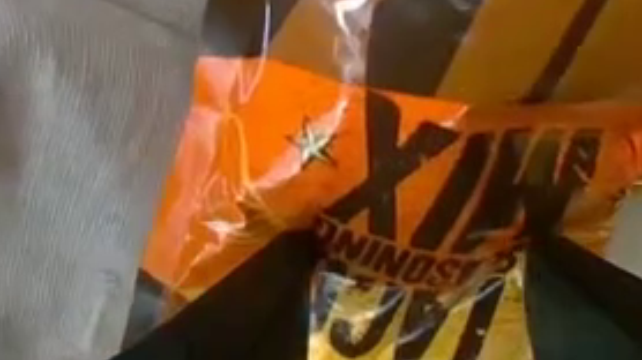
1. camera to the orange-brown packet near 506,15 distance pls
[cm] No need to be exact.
7 centimeters
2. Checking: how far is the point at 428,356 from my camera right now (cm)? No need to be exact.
10 centimeters
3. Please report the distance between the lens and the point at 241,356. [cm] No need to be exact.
7 centimeters
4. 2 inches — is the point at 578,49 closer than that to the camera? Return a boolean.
False
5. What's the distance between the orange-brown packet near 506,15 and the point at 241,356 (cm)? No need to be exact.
4 centimeters
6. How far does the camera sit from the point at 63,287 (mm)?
93 millimeters
